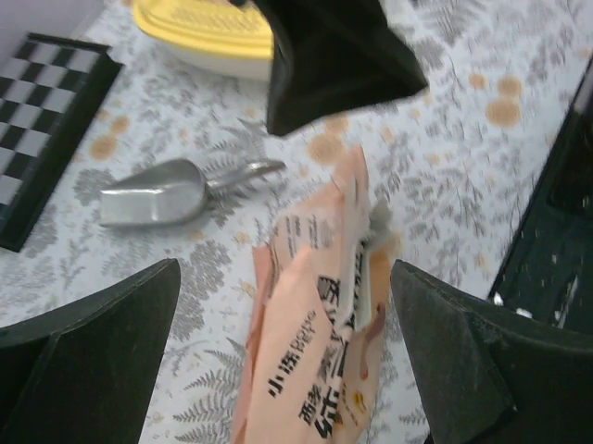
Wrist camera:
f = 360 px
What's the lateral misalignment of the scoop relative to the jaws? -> 0.152 meters left
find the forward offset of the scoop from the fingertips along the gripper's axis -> approx. 0.250 meters
